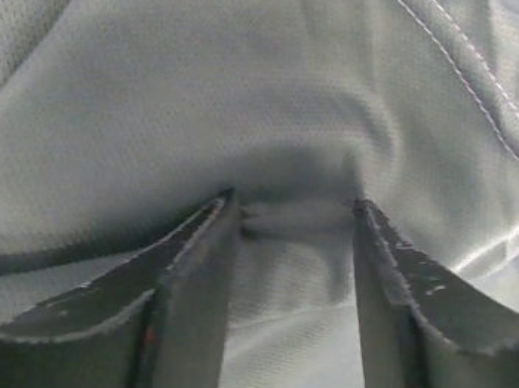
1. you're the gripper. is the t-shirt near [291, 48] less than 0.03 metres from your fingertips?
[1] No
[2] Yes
[1] No
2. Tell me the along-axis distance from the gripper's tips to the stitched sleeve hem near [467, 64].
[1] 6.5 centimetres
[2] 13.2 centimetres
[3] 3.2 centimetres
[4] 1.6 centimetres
[3] 3.2 centimetres
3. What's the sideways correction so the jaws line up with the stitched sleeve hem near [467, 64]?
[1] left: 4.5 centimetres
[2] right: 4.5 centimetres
[2] right: 4.5 centimetres
